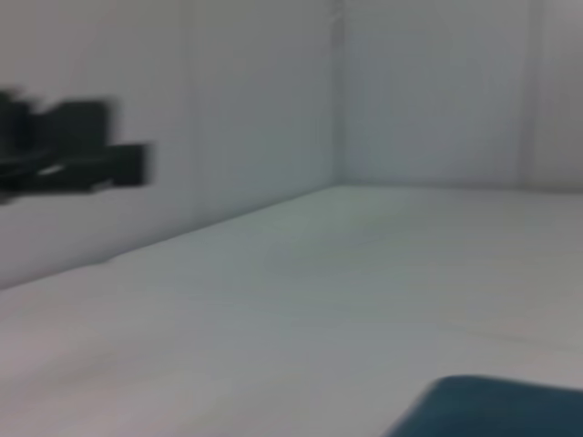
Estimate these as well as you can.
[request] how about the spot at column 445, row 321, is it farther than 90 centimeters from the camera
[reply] no
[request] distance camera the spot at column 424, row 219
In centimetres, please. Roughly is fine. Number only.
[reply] 81
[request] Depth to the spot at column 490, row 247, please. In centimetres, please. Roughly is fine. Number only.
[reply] 64
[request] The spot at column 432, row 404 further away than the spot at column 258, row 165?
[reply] no
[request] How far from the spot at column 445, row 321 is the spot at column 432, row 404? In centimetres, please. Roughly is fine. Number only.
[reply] 13
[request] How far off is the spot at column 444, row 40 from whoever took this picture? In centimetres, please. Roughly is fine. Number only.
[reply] 103
